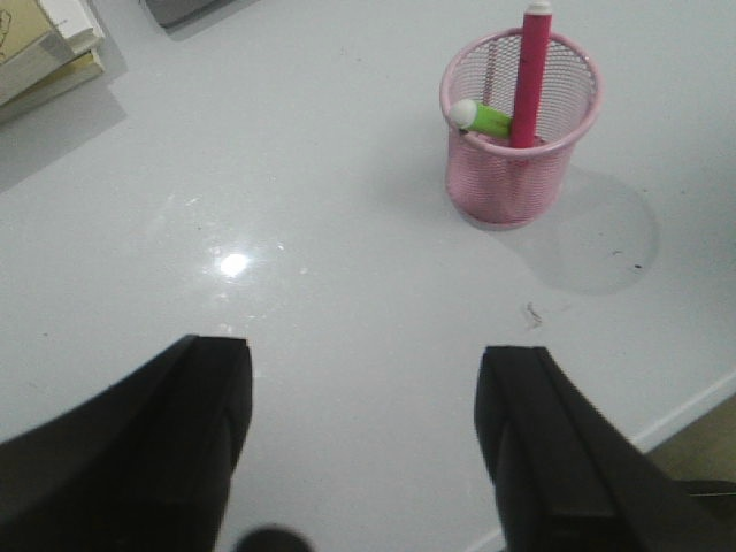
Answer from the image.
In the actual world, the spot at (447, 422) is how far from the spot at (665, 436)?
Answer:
They're about 0.122 m apart.
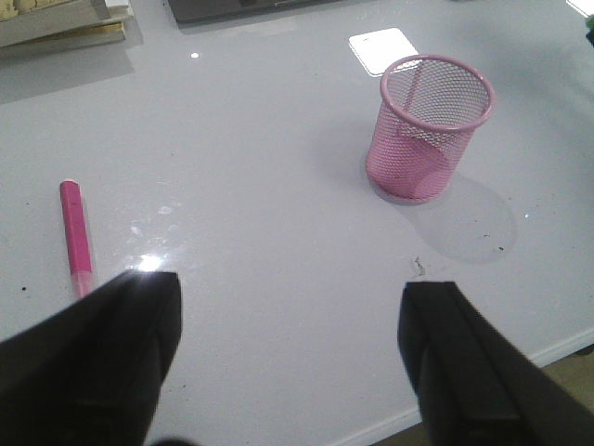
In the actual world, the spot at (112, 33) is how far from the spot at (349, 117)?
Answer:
They're about 0.289 m apart.
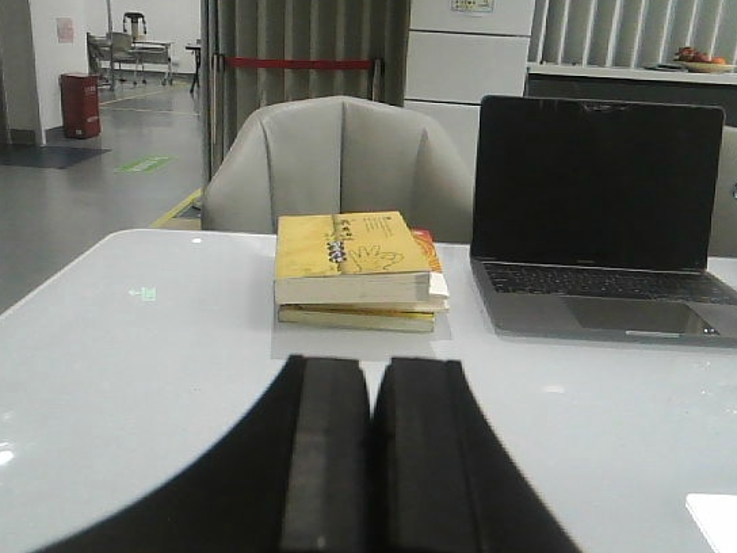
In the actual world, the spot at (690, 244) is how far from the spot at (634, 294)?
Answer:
They're about 0.157 m apart.
